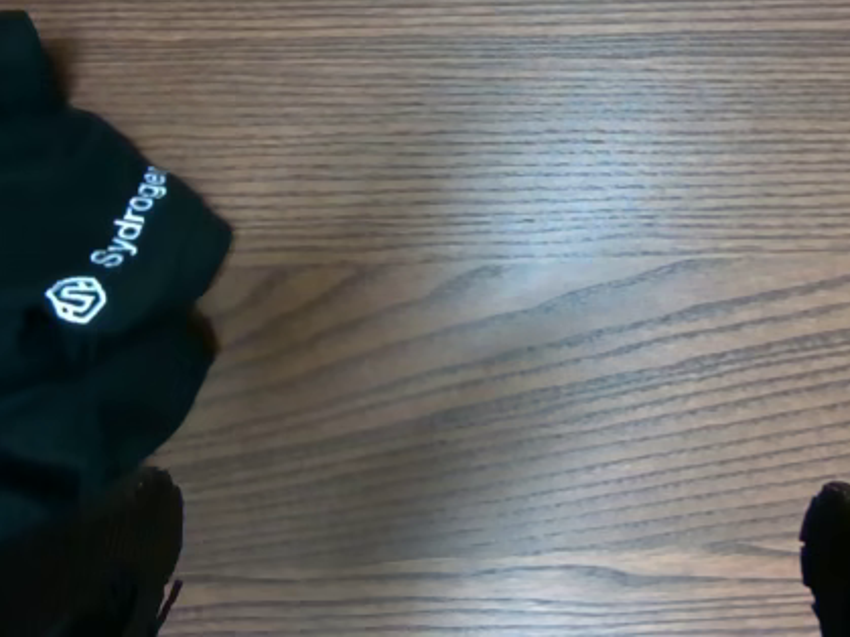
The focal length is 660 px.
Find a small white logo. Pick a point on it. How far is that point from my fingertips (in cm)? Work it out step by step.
Where the fingertips would meet: pixel (490, 506), depth ≈ 9.5 cm
Small white logo: pixel (78, 295), depth ≈ 21.4 cm
Forward = object depth − fingertip depth = 21.4 − 9.5 = 11.9 cm
Right of the fingertips ≈ -13.6 cm
Down from the fingertips ≈ -2.7 cm
Straight-line distance = √(forward² + right² + down²) = √(11.9² + (-13.6)² + (-2.7)²) = 18.3 cm
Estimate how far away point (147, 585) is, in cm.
8.7
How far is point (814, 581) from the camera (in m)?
0.093
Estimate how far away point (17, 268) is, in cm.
20.8
